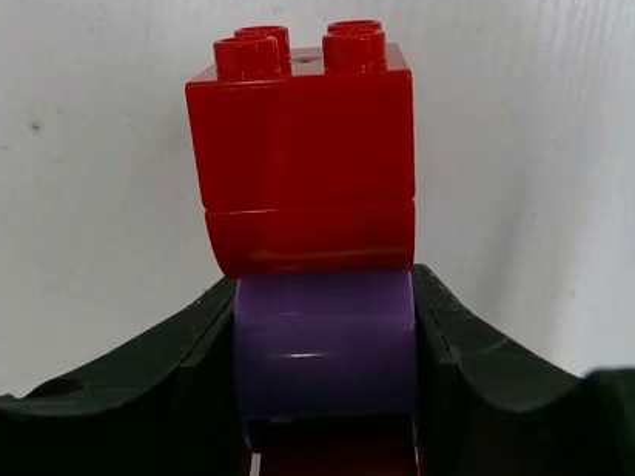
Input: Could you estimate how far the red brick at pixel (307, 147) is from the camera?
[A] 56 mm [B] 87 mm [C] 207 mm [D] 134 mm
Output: B
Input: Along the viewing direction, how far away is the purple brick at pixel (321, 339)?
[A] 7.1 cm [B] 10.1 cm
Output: B
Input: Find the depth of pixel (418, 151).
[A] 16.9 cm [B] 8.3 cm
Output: A
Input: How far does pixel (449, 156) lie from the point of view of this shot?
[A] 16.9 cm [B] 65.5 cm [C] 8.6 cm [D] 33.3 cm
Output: A
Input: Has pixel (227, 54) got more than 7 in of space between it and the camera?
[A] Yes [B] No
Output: B
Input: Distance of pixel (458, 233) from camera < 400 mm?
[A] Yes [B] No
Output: A
